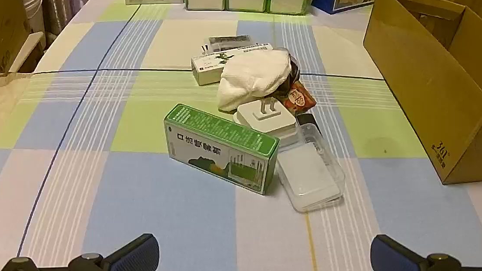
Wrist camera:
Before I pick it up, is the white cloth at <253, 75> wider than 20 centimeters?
No
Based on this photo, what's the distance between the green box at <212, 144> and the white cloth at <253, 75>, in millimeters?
126 millimeters
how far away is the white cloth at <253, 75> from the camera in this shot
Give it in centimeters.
39.2 centimeters
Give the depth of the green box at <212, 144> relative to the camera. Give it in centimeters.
31.1 centimeters
